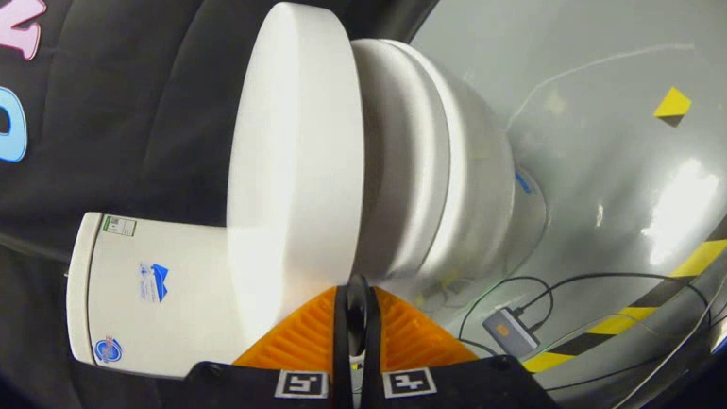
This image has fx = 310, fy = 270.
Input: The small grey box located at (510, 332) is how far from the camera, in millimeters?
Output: 352mm
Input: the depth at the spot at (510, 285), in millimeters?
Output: 417mm
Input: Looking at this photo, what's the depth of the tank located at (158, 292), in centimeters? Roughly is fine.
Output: 35cm
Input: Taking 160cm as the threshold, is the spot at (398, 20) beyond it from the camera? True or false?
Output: False
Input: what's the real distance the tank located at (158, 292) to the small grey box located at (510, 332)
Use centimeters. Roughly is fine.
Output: 48cm
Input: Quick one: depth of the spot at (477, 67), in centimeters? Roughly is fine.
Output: 56cm
